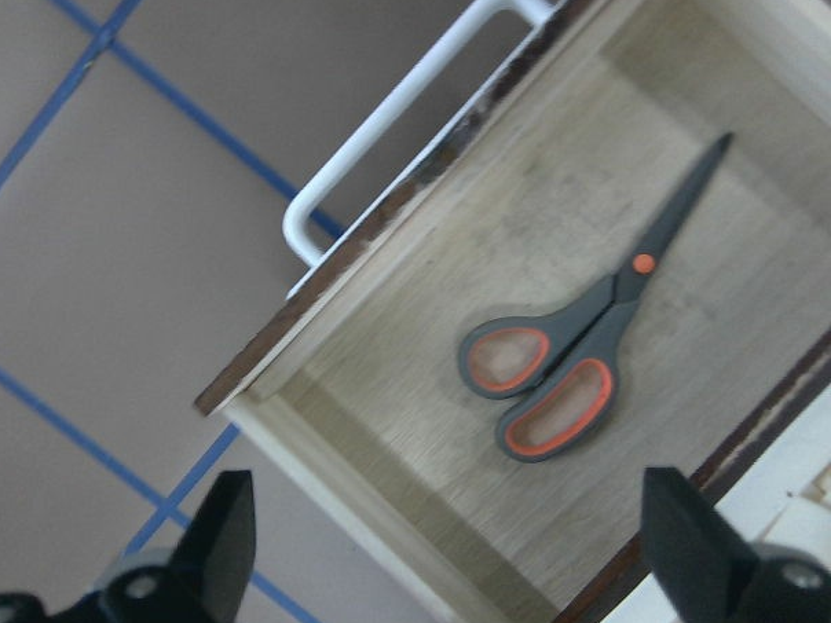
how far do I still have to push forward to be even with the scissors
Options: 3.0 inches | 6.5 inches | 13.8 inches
6.5 inches
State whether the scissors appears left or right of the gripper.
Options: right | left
right
